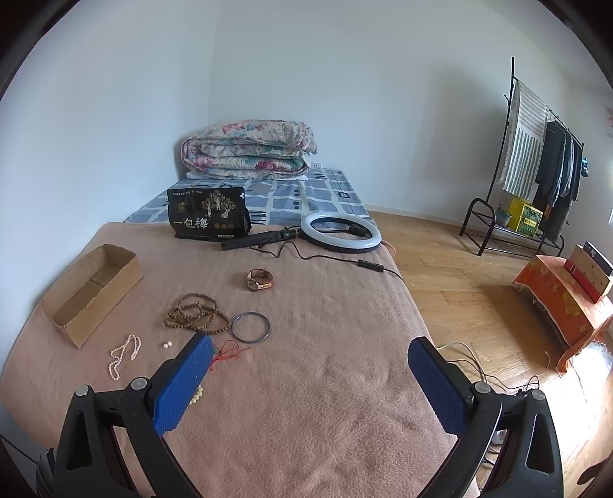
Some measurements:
Which is further off, the point at 282,192 or the point at 177,377?
=> point at 282,192
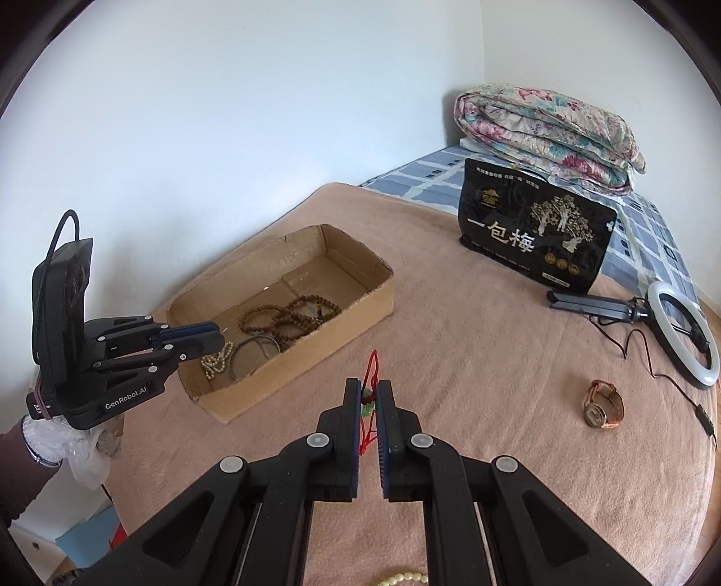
Which is further off, the point at 556,251 or the point at 476,110?
=> point at 476,110
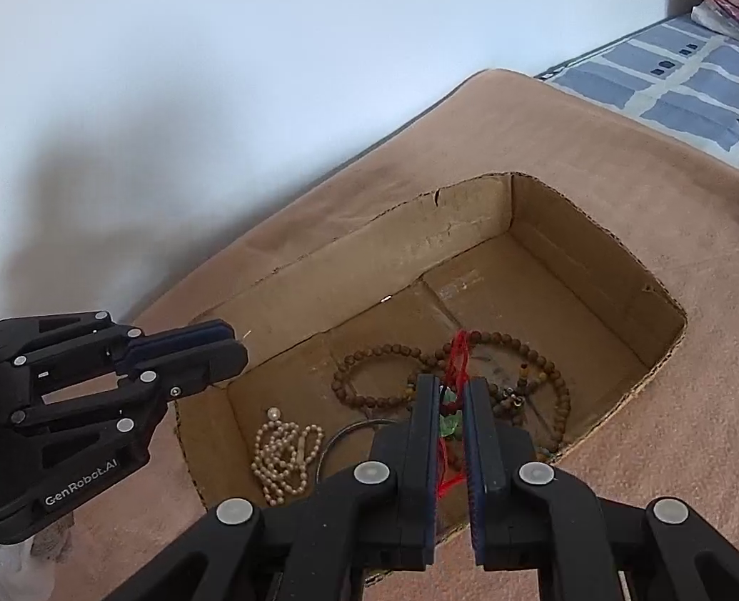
Which is further off, the point at 687,50 or the point at 173,529?
=> point at 687,50
